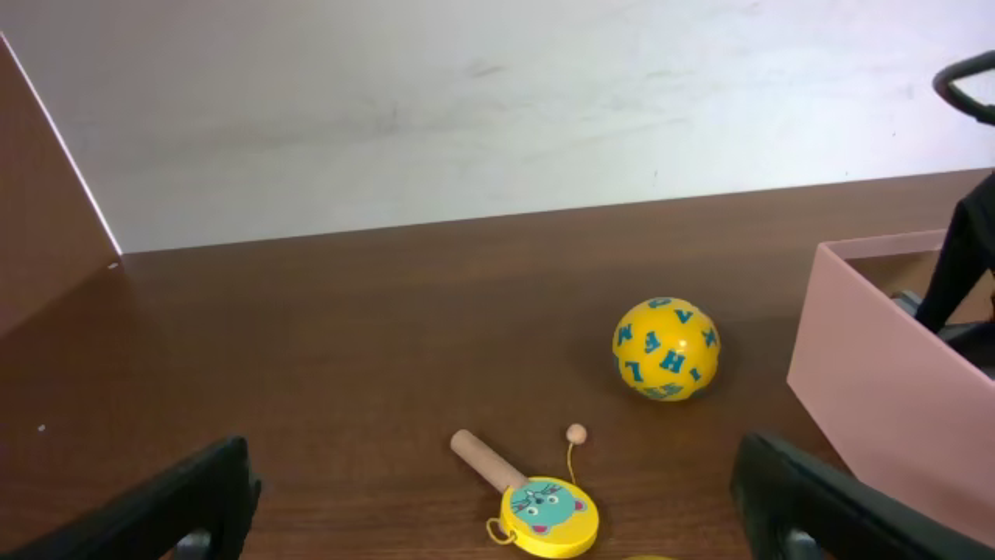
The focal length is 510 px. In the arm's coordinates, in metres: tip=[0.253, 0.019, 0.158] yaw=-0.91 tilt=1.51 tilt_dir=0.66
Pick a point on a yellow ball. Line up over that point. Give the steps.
Yellow ball: at (664, 344)
Spot straight below the gripper: below the picture
Error right in the picture ≈ 0.088 m
Error up in the picture ≈ 0.187 m
Picture right, in the arm's axes = (cos(yaw), sin(yaw)) = (cos(-0.91), sin(-0.91)) = (0.614, -0.790)
Picture up, in the arm's axes = (-sin(yaw), cos(yaw)) = (0.790, 0.614)
Move = error right × picture right + error up × picture up = 0.088 × (0.614, -0.790) + 0.187 × (0.790, 0.614) = (0.202, 0.045) m
Goal = tip + move = (0.253, 0.019) + (0.202, 0.045) = (0.455, 0.064) m
Length of the move = √(0.202² + 0.045²) = 0.207 m
Lined up before the move (within 0.02 m)? 0.207 ≥ 0.02, so no
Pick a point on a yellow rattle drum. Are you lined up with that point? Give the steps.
Yellow rattle drum: at (548, 520)
Spot straight below the gripper: below the picture
Error right in the picture ≈ 0.007 m
Error up in the picture ≈ 0.093 m
Picture right, in the arm's axes = (cos(yaw), sin(yaw)) = (cos(-0.91), sin(-0.91)) = (0.614, -0.790)
Picture up, in the arm's axes = (-sin(yaw), cos(yaw)) = (0.790, 0.614)
Move = error right × picture right + error up × picture up = 0.007 × (0.614, -0.790) + 0.093 × (0.790, 0.614) = (0.078, 0.052) m
Goal = tip + move = (0.253, 0.019) + (0.078, 0.052) = (0.331, 0.071) m
Length of the move = √(0.078² + 0.052²) = 0.094 m
Lined up (within 0.02 m)? 0.094 ≥ 0.02, so no
